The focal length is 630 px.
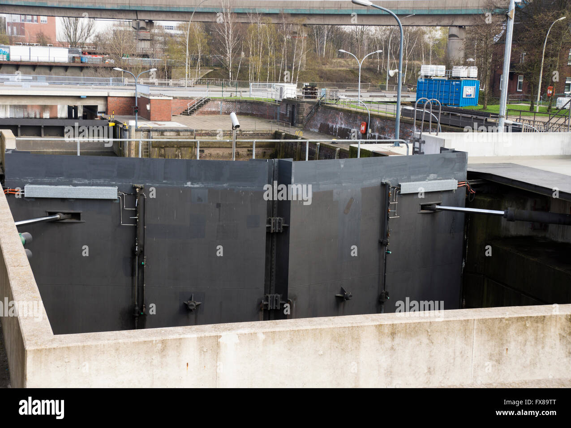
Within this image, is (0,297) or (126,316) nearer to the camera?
(0,297)

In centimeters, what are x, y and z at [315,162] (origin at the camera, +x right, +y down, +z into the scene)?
(57, -96, 1165)

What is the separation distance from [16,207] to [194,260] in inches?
137

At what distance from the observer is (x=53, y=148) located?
132 feet

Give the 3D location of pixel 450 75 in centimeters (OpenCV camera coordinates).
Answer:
(1220, -1023, 4634)

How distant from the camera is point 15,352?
17.6ft

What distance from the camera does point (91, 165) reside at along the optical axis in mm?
11793

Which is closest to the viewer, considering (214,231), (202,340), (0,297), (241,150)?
(202,340)

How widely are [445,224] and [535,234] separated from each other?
280 centimetres

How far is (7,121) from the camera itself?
39024mm

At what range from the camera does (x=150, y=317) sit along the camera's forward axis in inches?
463

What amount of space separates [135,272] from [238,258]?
6.44 feet

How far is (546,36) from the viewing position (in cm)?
3988

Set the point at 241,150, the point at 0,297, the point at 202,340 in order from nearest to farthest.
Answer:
the point at 202,340 < the point at 0,297 < the point at 241,150

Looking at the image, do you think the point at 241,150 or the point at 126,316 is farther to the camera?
the point at 241,150

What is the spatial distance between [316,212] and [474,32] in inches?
1840

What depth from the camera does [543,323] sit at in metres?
5.93

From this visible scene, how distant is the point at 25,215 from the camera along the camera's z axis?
1181 centimetres

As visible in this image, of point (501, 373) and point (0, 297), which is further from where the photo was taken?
point (0, 297)

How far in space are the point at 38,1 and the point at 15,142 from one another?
6897 centimetres

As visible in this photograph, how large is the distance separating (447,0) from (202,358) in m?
70.5

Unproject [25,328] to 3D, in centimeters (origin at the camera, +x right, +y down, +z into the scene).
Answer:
(-206, 91, 498)

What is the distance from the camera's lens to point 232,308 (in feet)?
39.0
